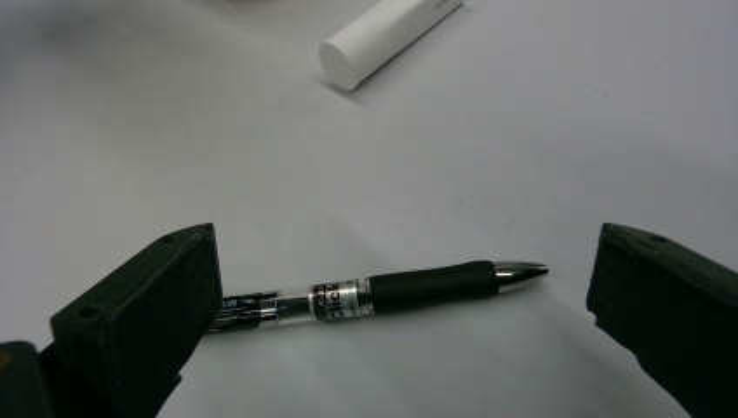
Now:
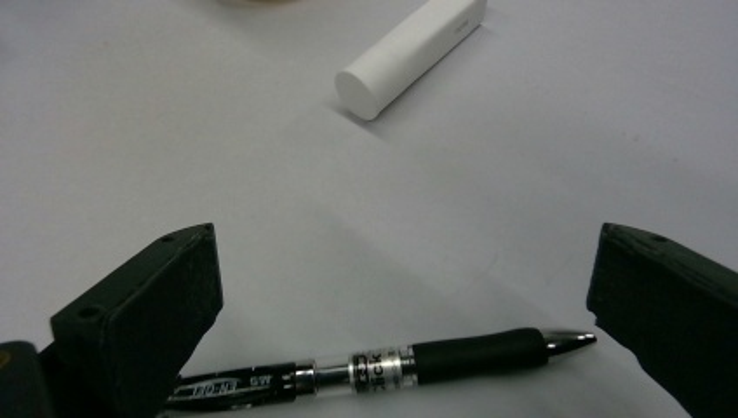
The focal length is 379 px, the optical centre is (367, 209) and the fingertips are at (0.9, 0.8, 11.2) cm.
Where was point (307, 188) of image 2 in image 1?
[289, 151]
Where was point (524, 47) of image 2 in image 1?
[505, 21]
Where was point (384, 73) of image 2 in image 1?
[363, 44]
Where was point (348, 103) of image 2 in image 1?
[332, 76]
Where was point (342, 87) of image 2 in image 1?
[324, 59]
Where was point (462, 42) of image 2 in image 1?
[445, 18]
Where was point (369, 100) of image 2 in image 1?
[349, 70]
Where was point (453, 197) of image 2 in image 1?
[424, 154]
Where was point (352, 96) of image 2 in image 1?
[334, 67]
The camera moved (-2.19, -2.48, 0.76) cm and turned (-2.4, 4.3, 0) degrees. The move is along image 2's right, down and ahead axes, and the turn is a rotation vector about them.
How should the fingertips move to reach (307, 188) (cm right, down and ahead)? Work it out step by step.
Match in image 1: (289, 151)
Lens distortion: small
With the camera's turn undone = (289, 151) rotated by (2.4, -4.3, 0) degrees = (258, 133)
Shift in y = 133 − 188 = -55 px
Pixels from centre = 133 − 209 = -76 px
Depth = (focal length × move down − pixels from centre × move ahead) ÷ shift = (379 × (-2.48) − (-76) × 0.76) ÷ (-55) = (-939.92 − (-57.76)) ÷ (-55) = -882.16 ÷ (-55) = 16.0 cm
Right of the camera = (x − centre x) × depth ÷ focal length = (307 − 367) × 16.0 ÷ 379 = -2.5 cm
Down from the camera = (y − centre y) × depth ÷ focal length = (188 − 209) × 16.0 ÷ 379 = -0.9 cm
From the fingertips = (right, down, depth) − fingertips = (-2.5, -0.9, 16.0) − (0.9, 0.8, 11.2) = (-3.4, -1.7, 4.8) cm
If I closed now, would that point be between the fingertips? no
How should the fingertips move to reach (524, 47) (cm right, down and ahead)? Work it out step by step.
Match in image 1: (505, 21)
Lens distortion: small
With the camera's turn undone = (505, 21) rotated by (2.4, -4.3, 0) degrees = (476, 6)
Shift in x = 476 − 524 = -48 px
Pixels from centre = 476 − 367 = 109 px
Depth = (focal length × move right − pixels from centre × move ahead) ÷ shift = (379 × (-2.19) − 109 × 0.76) ÷ (-48) = (-830.01 − 82.84) ÷ (-48) = -912.85 ÷ (-48) = 19.0 cm
Right of the camera ≈ 8.0 cm
Down from the camera ≈ -8.2 cm
From the fingertips = (right, down, depth) − fingertips = (8.0, -8.2, 19.0) − (0.9, 0.8, 11.2) = (7.1, -9.0, 7.8) cm
If I closed now, would that point be between the fingertips? no
